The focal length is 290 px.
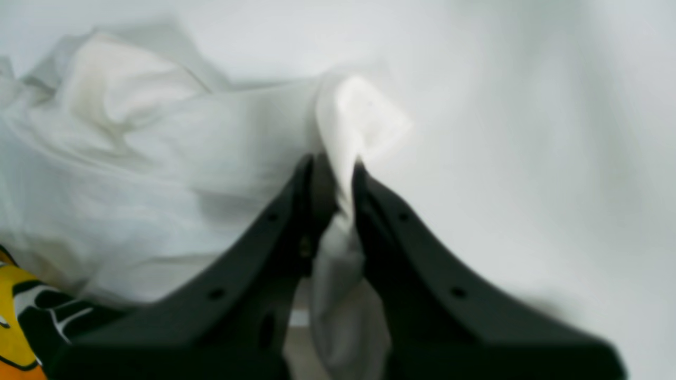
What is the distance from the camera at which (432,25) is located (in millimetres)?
110

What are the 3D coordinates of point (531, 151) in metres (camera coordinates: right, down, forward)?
(0.072, -0.015, 0.107)

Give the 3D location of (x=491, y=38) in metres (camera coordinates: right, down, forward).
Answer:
(0.056, -0.056, 0.106)

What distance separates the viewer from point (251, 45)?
132mm

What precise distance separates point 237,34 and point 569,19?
13.2 centimetres

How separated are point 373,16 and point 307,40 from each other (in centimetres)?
2.9

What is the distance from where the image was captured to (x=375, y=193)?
3.75 inches

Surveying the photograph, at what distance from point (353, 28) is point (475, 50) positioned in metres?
0.049

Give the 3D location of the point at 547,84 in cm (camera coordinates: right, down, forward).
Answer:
(7.6, -3.9, 10.5)

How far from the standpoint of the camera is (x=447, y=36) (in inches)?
4.28

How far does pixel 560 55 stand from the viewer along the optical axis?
0.335ft

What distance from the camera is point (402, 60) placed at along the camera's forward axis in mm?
114

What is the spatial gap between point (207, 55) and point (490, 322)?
0.152m

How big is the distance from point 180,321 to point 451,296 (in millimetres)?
50

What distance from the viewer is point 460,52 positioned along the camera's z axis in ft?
0.357

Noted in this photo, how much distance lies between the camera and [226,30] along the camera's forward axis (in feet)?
0.441

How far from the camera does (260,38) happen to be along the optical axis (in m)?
0.131
